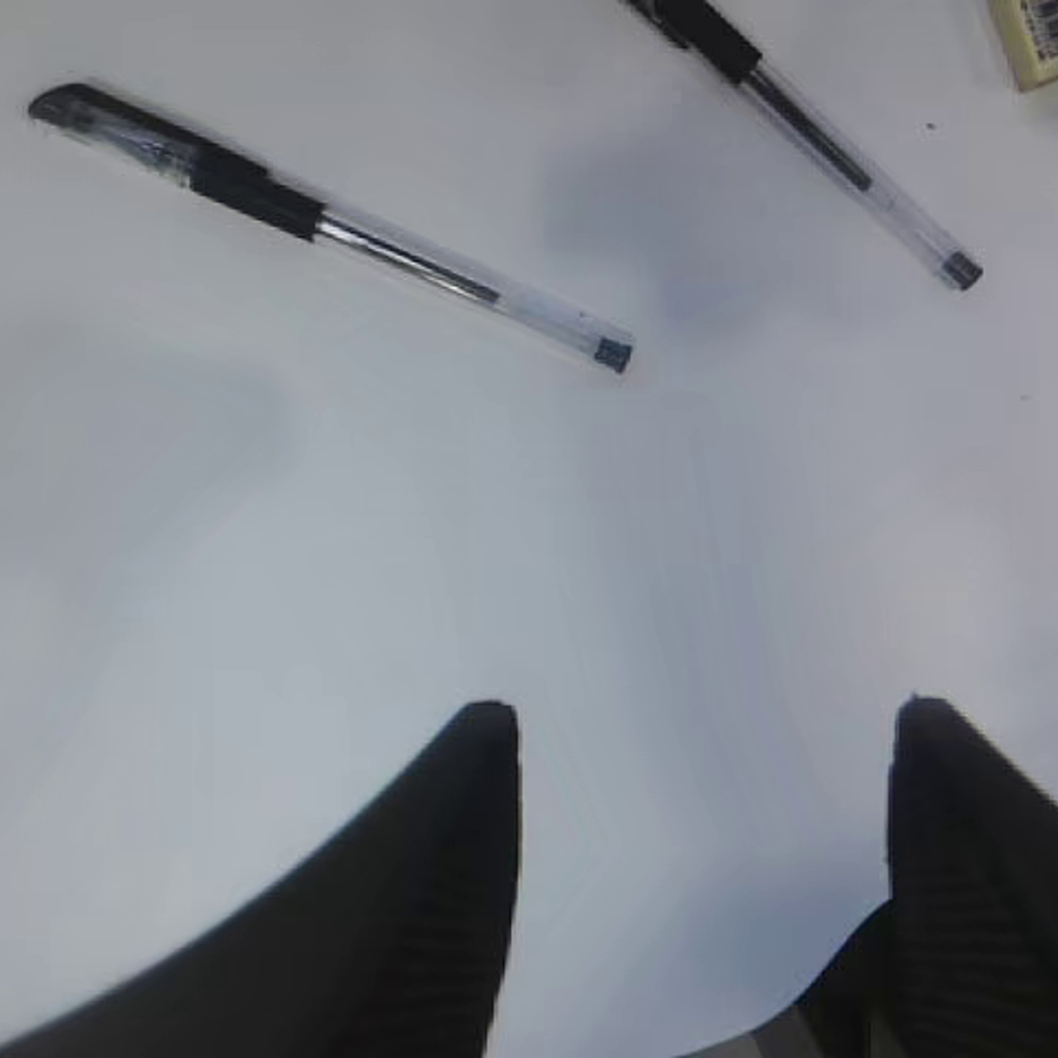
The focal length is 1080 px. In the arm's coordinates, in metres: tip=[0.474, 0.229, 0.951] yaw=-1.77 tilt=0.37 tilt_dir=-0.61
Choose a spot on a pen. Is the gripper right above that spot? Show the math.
Pen: at (84, 111)
Spot straight below the gripper: (597, 593)
Offset right in the picture ≈ -0.121 m
Offset up in the picture ≈ 0.116 m
Picture right, in the arm's axes = (cos(yaw), sin(yaw)) = (cos(-1.77), sin(-1.77)) = (-0.198, -0.980)
Picture up, in the arm's axes = (-sin(yaw), cos(yaw)) = (0.980, -0.198)
Move = offset right * picture right + offset up * picture up = -0.121 * (-0.198, -0.980) + 0.116 * (0.980, -0.198) = (0.138, 0.096) m
Target = tip + move = (0.474, 0.229) + (0.138, 0.096) = (0.612, 0.325) m
Length of the move = sqrt(0.138^2 + 0.096^2) = 0.168 m
Lined up (within 0.02 m)? 0.168 >= 0.02, so no
